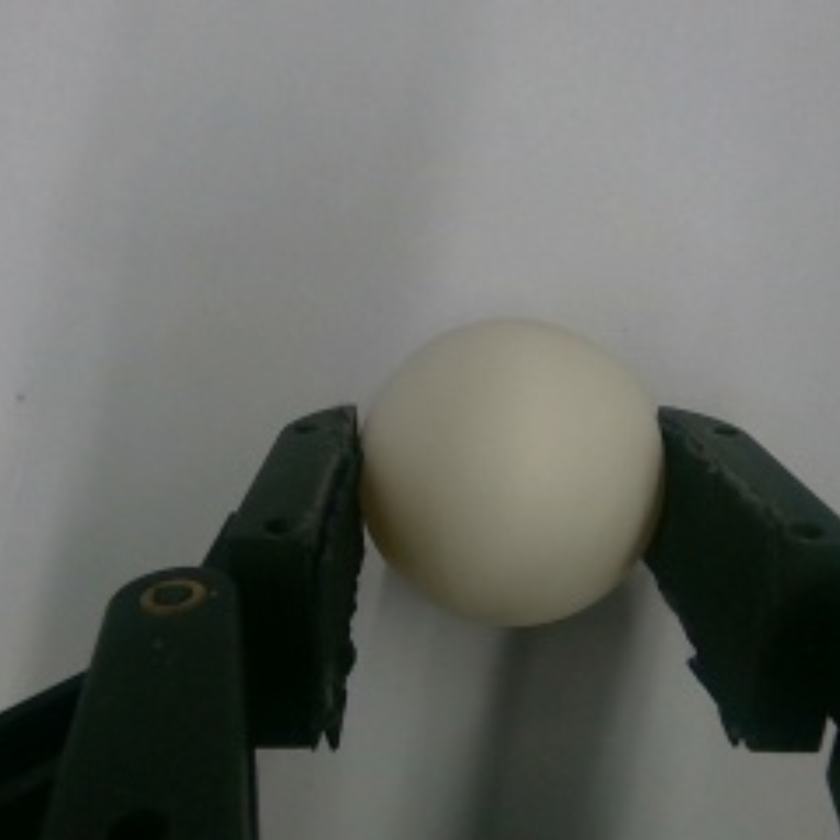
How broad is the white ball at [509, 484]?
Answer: 1.3 in
